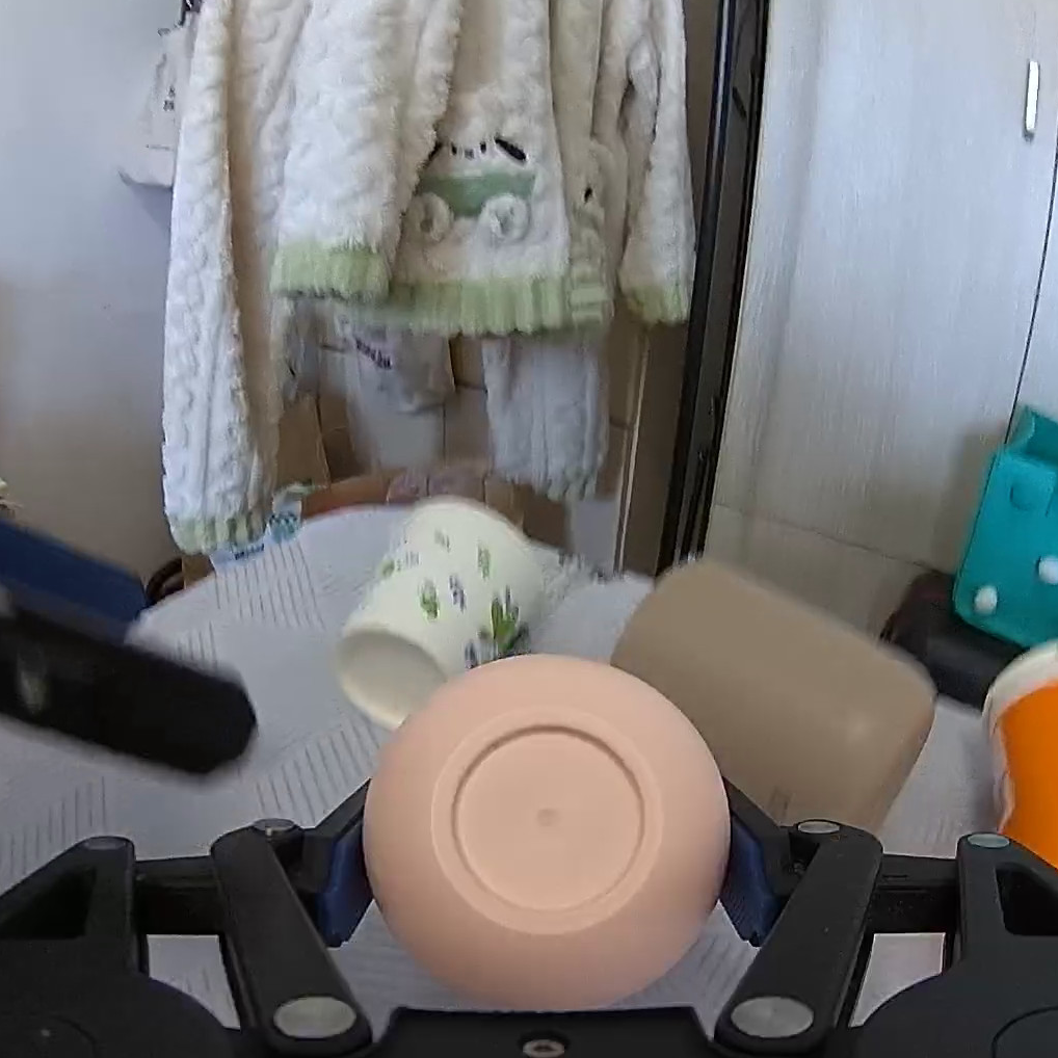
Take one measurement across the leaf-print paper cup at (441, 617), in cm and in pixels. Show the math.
True span ~ 9.7 cm
Edges: (379, 723), (502, 517)
Span in pixels = sqrt((502 - 379)**2 + (723 - 517)**2) = 240 px
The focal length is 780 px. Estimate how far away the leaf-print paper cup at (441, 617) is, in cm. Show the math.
Depth = focal length * true span / span in pixels = 780 * 9.7 / 240 = 31.5 cm
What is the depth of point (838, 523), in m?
0.909
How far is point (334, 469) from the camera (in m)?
1.442
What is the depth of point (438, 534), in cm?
30.9
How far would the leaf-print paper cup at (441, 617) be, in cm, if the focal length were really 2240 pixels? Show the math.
Depth = focal length * true span / span in pixels = 2240 * 9.7 / 240 = 90.5 cm
